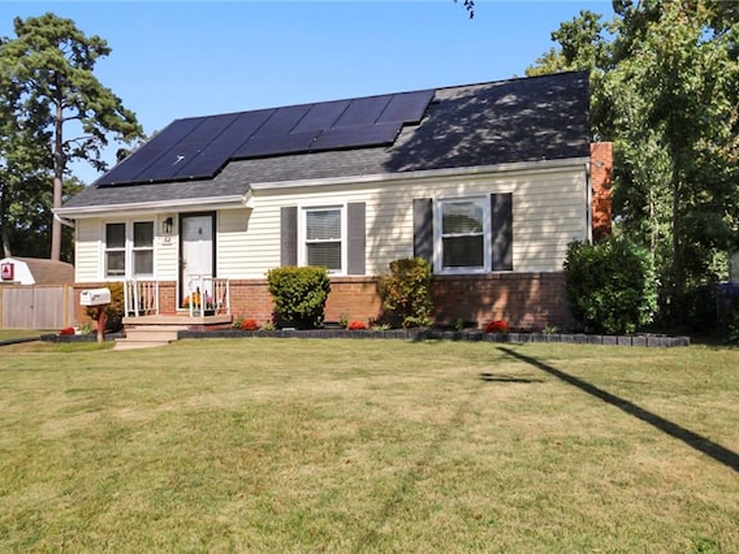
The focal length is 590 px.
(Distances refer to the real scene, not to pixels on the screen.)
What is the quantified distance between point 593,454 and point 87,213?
13.4 meters

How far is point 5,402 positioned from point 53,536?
3.63 meters

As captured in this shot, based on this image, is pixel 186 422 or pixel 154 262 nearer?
pixel 186 422

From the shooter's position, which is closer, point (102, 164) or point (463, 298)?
point (463, 298)

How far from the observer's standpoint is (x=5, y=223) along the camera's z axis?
1457 inches

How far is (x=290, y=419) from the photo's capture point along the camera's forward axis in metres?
4.64

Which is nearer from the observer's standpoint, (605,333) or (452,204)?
(605,333)

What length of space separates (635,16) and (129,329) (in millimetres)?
15063

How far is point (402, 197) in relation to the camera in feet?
39.6

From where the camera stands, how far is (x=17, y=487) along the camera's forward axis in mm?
3406

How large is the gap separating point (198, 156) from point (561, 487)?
45.3ft

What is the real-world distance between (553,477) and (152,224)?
12.5m

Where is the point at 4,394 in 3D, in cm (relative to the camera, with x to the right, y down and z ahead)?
(-381, 123, 618)

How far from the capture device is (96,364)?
8330 millimetres

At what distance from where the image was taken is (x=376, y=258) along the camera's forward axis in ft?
40.0

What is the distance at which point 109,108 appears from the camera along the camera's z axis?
35.6 metres

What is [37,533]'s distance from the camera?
2807 millimetres

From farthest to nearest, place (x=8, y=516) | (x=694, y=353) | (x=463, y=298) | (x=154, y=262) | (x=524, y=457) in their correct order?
(x=154, y=262) → (x=463, y=298) → (x=694, y=353) → (x=524, y=457) → (x=8, y=516)

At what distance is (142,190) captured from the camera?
14.4m

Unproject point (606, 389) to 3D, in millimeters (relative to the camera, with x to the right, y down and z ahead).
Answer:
(2248, 1066, 5567)

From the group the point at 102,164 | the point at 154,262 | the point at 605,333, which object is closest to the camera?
the point at 605,333

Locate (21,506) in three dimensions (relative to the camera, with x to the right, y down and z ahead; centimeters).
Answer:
(-184, 121, 313)

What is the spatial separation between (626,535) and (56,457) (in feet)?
11.4
